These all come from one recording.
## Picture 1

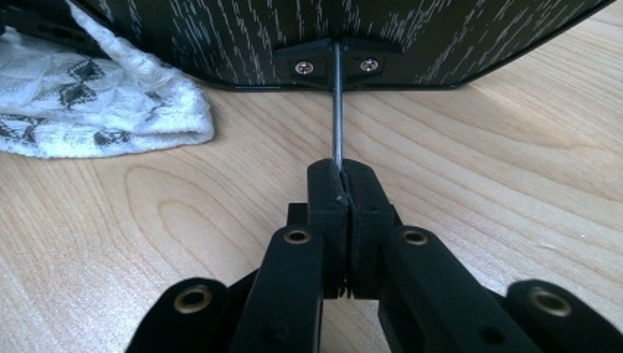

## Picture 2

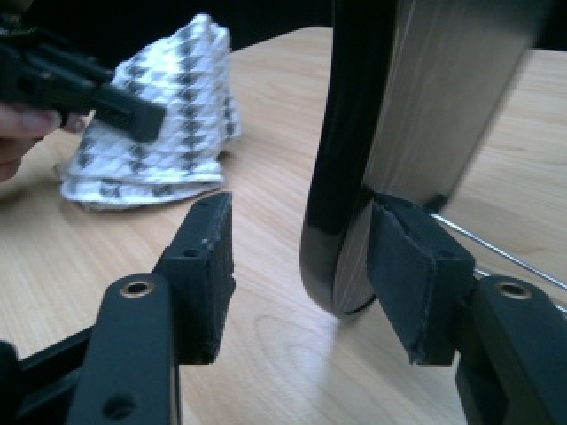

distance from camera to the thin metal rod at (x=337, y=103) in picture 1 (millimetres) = 101
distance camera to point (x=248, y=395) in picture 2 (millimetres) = 151
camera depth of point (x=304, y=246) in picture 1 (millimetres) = 66
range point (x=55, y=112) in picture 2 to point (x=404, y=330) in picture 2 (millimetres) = 234
